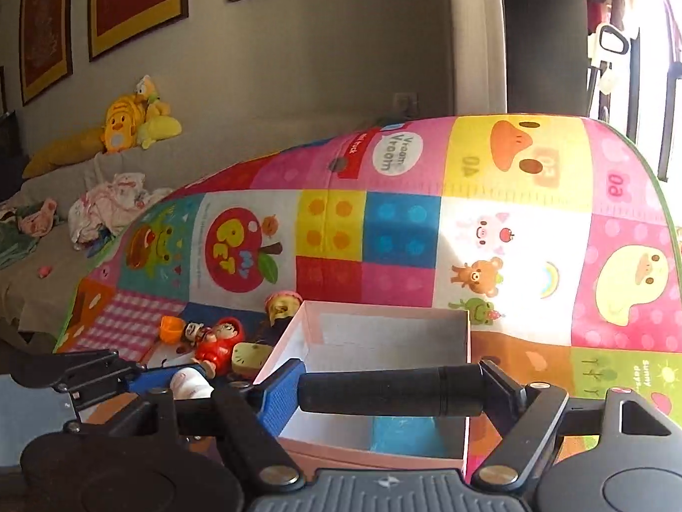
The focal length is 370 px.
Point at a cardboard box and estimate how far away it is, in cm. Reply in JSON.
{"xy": [329, 336], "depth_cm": 45.7}
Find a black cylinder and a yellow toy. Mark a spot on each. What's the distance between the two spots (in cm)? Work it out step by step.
Black cylinder: pixel (437, 390), depth ≈ 12.4 cm
Yellow toy: pixel (124, 115), depth ≈ 121.0 cm
Gap in the image plane ≈ 139.4 cm
Depth gap = 121.0 - 12.4 = 108.6 cm
Straight-line distance = √(gap in the image plane² + depth gap²) = √(139.4² + 108.6²) = 176.7 cm
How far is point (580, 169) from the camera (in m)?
0.43
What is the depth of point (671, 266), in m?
0.42
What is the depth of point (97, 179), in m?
1.23
